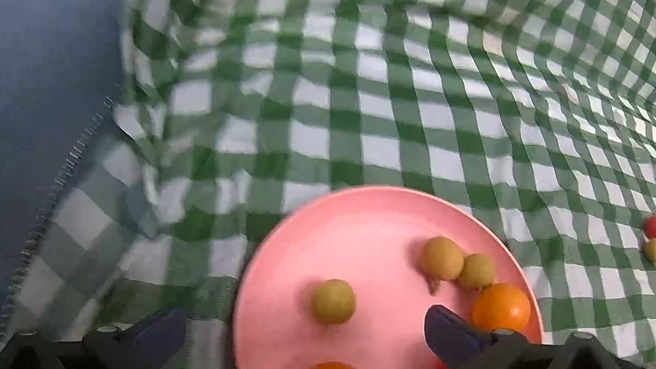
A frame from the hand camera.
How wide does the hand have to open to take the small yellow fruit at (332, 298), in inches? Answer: Around 1.0 inches.
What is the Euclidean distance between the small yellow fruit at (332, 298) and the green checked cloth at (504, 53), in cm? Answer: Around 44.2 centimeters.
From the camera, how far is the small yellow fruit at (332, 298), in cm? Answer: Around 20.3 centimeters.
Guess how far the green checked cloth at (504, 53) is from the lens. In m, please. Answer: Around 0.424 meters.
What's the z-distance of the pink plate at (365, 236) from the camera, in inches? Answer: Around 9.7 inches.
